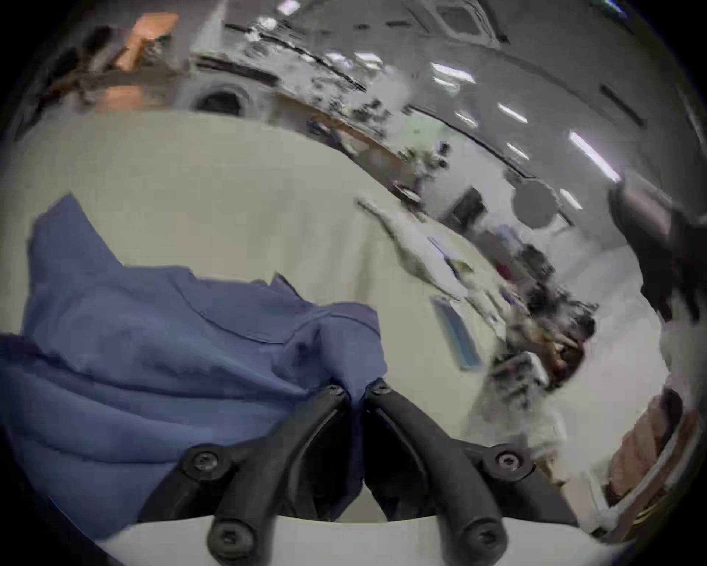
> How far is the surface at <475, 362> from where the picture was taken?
Around 12.2 inches.
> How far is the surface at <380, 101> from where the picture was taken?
Around 126.8 inches.
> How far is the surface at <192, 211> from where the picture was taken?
Around 7.1 inches.
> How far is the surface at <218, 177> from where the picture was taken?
Around 9.7 inches.
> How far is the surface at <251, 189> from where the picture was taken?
Around 10.8 inches.
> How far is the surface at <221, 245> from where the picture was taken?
Around 7.1 inches.
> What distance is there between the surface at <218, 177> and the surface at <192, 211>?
Around 4.1 inches.
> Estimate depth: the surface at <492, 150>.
Around 228.9 inches.
